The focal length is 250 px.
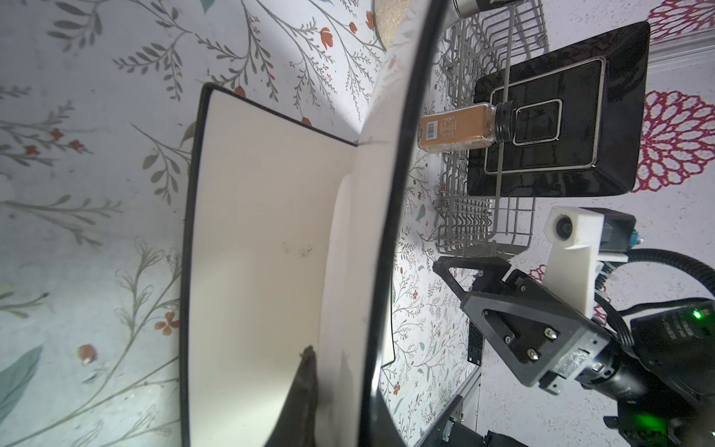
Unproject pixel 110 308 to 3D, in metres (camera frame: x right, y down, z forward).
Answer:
(-0.112, 0.040, 0.124)

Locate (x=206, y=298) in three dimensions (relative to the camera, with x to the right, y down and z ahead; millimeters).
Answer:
(-79, 43, 152)

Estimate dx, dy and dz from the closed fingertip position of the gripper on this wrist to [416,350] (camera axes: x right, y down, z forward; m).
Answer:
(0.127, 0.140, 0.300)

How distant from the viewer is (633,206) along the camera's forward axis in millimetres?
570

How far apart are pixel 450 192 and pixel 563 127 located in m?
0.17

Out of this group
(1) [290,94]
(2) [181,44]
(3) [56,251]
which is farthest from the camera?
(1) [290,94]

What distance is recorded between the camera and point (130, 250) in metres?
0.13

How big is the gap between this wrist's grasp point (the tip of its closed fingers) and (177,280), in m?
0.10

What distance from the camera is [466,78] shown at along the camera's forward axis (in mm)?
462

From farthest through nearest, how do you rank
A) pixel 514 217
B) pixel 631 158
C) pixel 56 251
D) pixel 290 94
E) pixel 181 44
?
1. pixel 514 217
2. pixel 631 158
3. pixel 290 94
4. pixel 181 44
5. pixel 56 251

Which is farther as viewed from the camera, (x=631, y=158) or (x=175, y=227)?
(x=631, y=158)

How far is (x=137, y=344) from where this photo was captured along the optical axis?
13.3 centimetres

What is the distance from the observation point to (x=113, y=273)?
0.12 metres

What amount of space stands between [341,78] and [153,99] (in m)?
0.16

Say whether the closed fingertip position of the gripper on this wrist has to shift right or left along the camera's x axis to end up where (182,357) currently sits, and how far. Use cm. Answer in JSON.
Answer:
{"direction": "left", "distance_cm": 8.9}

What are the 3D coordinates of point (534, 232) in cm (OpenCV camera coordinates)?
(54.4, 2.8, 68.2)

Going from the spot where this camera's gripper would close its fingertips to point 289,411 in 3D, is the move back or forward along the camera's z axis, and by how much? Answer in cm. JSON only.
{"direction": "back", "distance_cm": 3.4}

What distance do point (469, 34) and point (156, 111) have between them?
0.55m

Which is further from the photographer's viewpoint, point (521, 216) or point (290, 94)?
point (521, 216)

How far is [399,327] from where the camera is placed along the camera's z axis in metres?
0.34

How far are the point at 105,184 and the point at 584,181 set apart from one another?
52.6 cm

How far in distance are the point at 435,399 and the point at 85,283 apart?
1.829 feet

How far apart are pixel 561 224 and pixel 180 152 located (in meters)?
0.30

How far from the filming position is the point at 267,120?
17.8 cm

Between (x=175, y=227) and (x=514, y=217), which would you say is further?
(x=514, y=217)

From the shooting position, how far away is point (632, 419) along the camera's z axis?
23.2 centimetres

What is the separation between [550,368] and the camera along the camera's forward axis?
7.67 inches
